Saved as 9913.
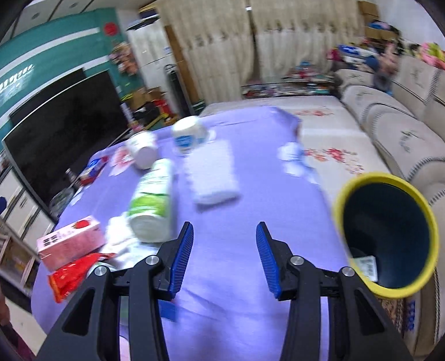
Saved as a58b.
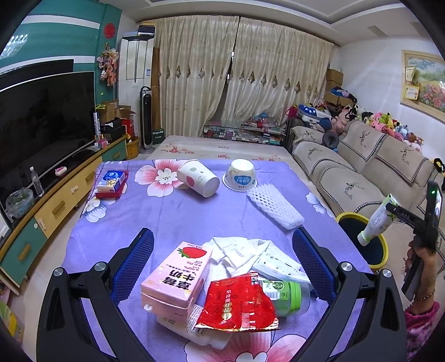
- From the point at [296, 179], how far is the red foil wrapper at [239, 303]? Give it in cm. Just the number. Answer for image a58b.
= 42
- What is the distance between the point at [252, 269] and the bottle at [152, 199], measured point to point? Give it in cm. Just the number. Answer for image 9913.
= 13
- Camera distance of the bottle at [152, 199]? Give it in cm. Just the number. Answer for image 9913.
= 19
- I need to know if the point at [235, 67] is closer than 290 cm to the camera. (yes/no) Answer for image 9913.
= yes
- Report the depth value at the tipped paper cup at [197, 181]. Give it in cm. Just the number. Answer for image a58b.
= 37
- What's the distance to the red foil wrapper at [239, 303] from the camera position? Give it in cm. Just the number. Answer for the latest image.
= 15
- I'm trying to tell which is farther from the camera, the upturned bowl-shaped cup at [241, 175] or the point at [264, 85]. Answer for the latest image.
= point at [264, 85]
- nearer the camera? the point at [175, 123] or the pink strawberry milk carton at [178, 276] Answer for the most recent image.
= pink strawberry milk carton at [178, 276]
